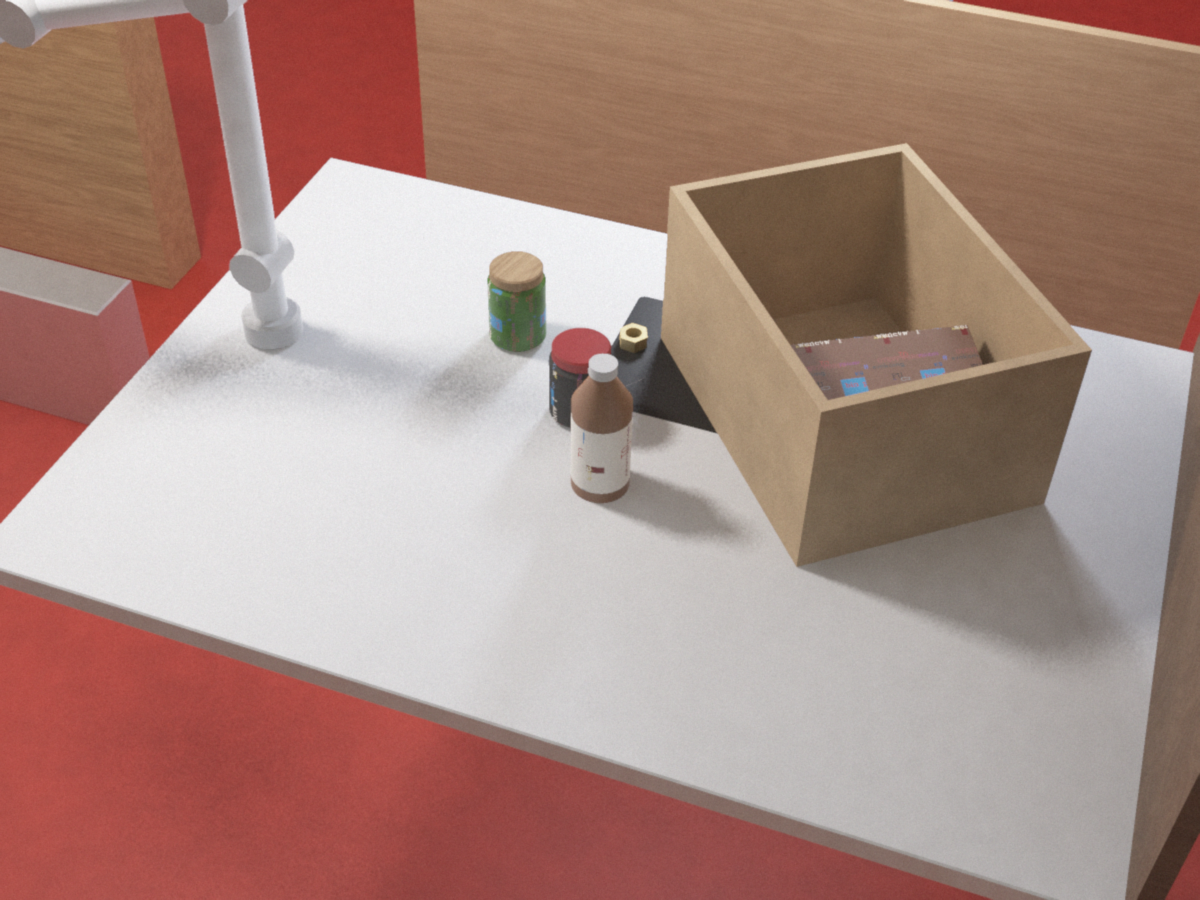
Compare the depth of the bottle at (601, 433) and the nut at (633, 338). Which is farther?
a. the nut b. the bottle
a
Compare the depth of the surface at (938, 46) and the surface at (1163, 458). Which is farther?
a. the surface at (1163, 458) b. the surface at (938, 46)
b
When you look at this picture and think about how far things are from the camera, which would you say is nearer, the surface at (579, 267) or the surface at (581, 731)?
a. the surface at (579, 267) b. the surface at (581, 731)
b
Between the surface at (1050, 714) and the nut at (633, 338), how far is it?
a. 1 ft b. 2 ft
b
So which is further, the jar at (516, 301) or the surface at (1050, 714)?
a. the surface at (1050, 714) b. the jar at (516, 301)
b
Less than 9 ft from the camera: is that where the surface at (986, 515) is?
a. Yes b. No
a
